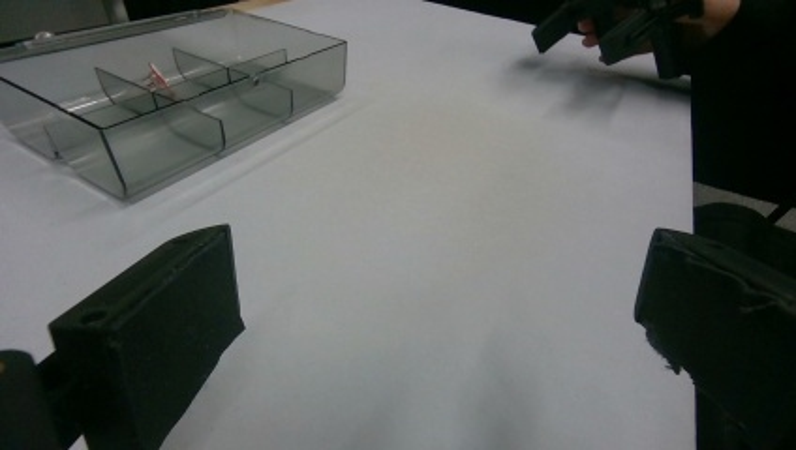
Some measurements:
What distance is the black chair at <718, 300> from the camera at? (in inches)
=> 3 inches
